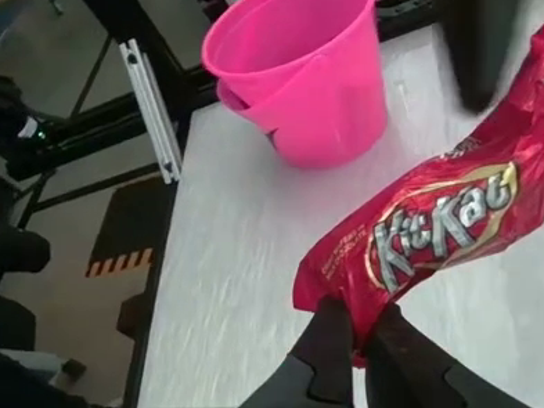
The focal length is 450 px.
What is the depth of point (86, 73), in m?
2.755
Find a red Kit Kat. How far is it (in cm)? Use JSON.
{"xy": [474, 227], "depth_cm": 9.3}
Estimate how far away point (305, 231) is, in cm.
37.5
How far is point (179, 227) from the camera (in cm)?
43.3
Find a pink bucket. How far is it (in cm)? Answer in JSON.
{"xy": [292, 67], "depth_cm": 30.2}
